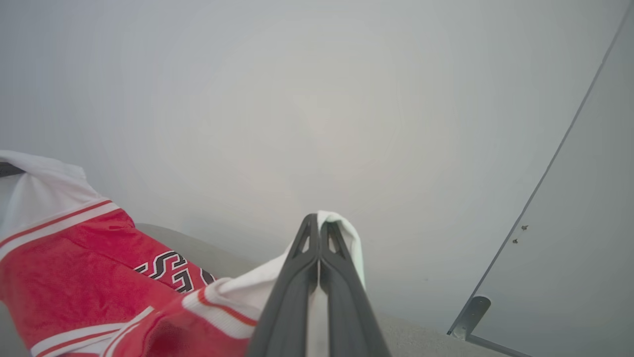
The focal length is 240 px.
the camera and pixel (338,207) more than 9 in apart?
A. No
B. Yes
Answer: B. Yes
